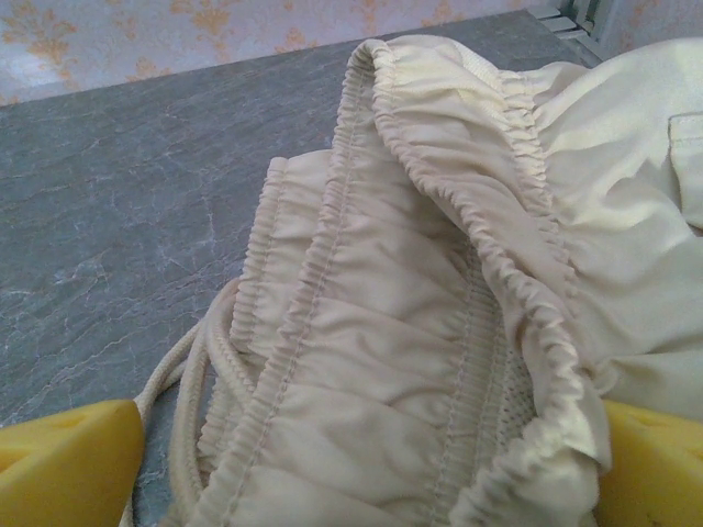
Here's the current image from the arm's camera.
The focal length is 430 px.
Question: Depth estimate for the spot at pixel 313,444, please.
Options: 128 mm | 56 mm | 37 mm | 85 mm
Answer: 85 mm

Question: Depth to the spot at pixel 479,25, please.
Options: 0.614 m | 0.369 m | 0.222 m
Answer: 0.369 m

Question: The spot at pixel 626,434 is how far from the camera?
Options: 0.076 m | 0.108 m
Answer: 0.076 m

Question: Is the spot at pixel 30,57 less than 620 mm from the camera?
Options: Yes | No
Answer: Yes

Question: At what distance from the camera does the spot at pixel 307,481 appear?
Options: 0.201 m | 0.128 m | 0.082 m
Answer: 0.082 m

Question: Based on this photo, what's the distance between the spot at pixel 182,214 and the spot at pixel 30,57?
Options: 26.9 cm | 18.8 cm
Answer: 26.9 cm

